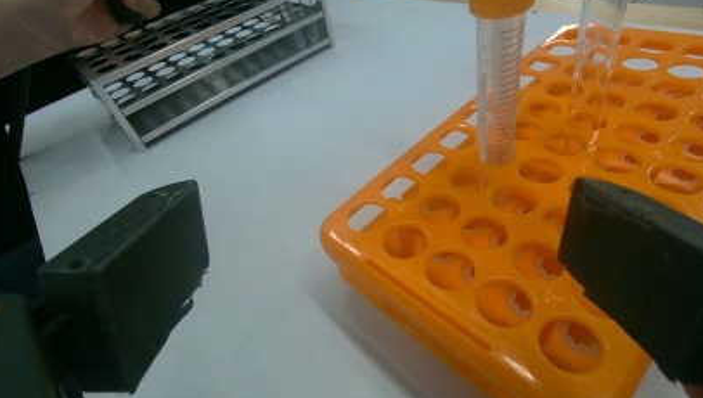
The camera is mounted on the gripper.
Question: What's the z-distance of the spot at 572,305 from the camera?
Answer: roughly 12.2 cm

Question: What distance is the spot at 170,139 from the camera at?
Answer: roughly 35.9 cm

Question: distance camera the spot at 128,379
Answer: roughly 6.3 cm

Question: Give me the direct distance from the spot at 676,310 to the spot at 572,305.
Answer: roughly 6.4 cm

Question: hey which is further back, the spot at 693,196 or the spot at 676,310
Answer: the spot at 693,196

